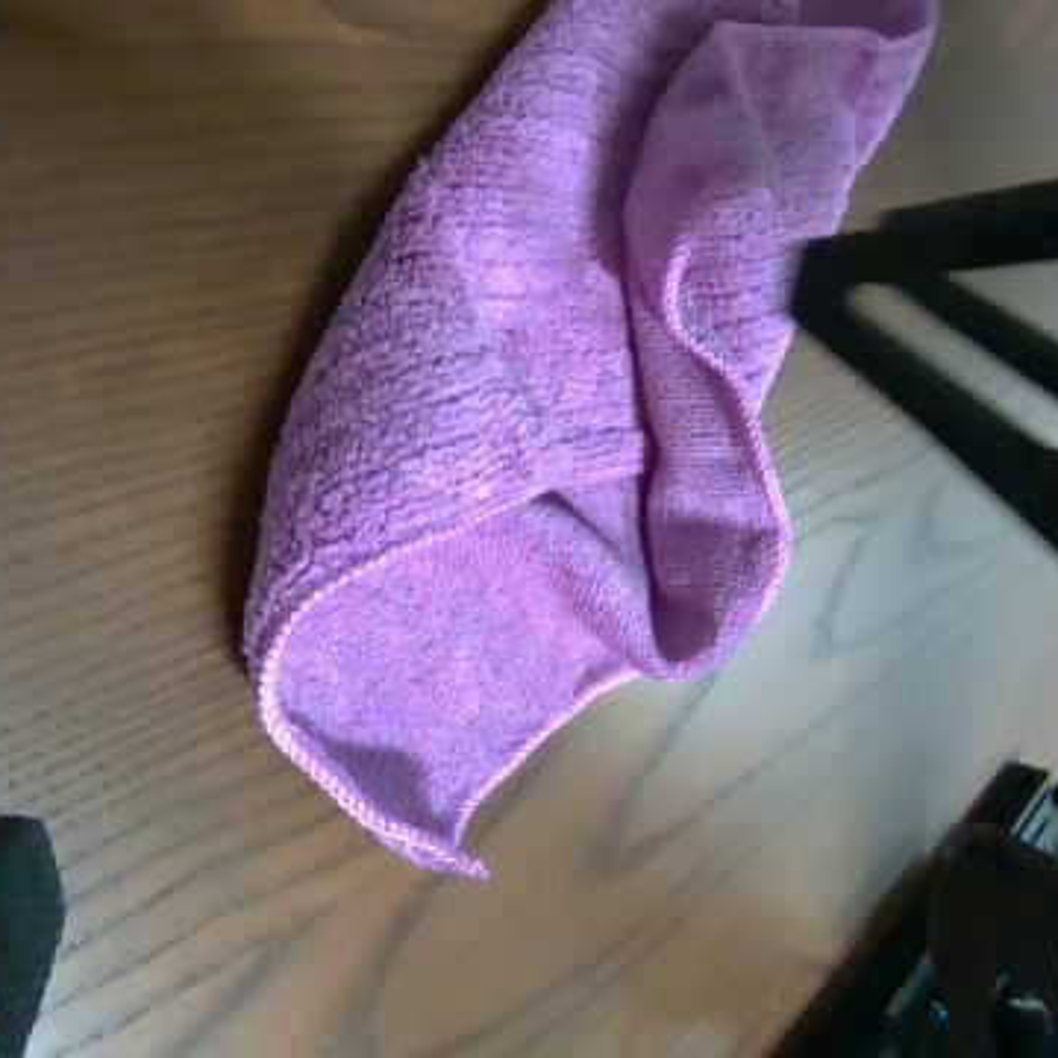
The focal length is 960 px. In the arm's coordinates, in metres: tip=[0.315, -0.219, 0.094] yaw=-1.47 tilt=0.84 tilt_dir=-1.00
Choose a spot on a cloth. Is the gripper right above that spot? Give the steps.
Cloth: at (527, 539)
Spot straight below the gripper: (61, 669)
Gap right in the image ≈ 0.103 m
Gap up in the image ≈ 0.017 m
Image right, in the arm's axes = (cos(yaw), sin(yaw)) = (cos(-1.47), sin(-1.47)) = (0.101, -0.995)
Image up, in the arm's axes = (-sin(yaw), cos(yaw)) = (0.995, 0.101)
Move = gap right · image right + gap up · image up = 0.103 · (0.101, -0.995) + 0.017 · (0.995, 0.101) = (0.027, -0.101) m
Target = tip + move = (0.315, -0.219) + (0.027, -0.101) = (0.342, -0.320) m
Length of the move = √(0.027² + (-0.101)²) = 0.105 m
Lined up (within 0.02 m)? 0.105 ≥ 0.02, so no
